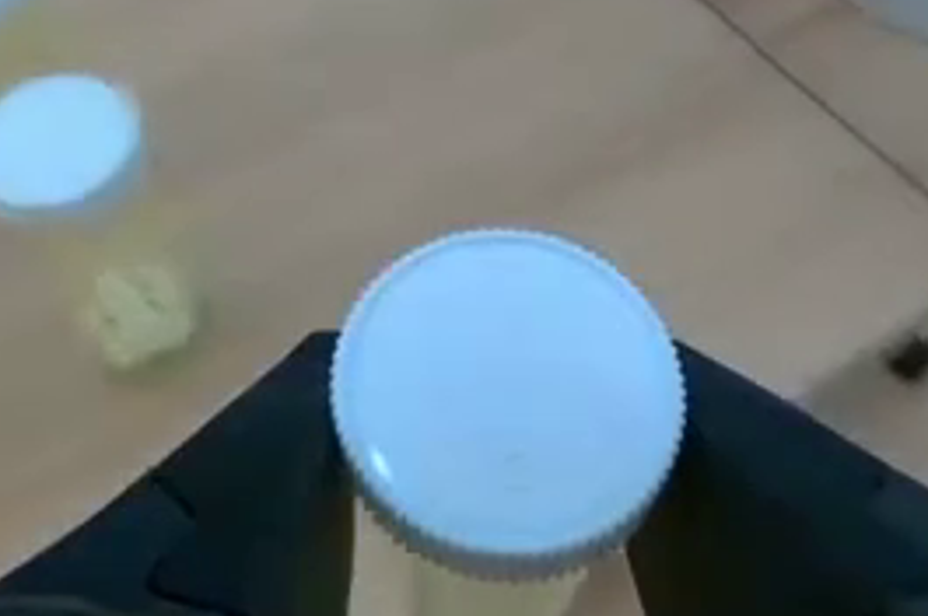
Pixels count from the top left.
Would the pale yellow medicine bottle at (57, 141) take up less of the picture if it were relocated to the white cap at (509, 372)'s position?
No.
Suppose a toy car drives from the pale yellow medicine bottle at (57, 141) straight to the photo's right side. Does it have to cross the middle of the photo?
Yes.
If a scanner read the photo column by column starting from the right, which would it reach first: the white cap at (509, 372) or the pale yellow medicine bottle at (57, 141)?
The white cap.
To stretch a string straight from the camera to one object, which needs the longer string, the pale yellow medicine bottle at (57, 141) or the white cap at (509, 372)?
The pale yellow medicine bottle.
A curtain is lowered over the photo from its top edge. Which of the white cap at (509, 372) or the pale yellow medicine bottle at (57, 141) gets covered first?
The pale yellow medicine bottle.
